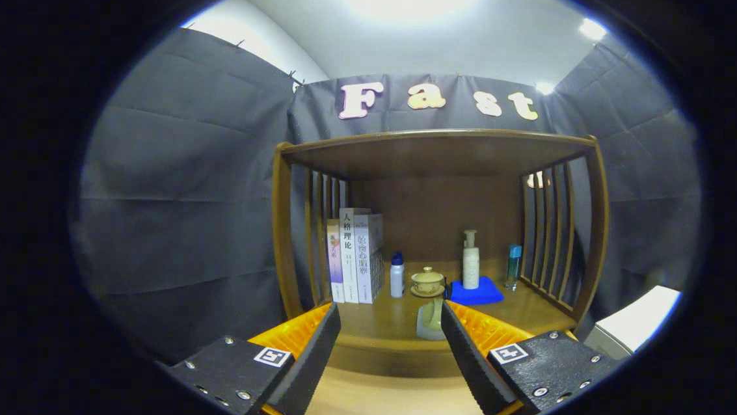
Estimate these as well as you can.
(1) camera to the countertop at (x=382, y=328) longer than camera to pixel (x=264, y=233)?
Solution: no
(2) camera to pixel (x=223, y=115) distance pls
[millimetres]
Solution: 803
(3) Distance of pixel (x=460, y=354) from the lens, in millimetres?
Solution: 78
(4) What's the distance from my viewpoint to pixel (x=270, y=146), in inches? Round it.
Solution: 44
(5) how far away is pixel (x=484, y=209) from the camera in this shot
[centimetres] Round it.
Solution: 56
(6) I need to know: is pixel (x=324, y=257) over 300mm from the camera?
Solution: yes
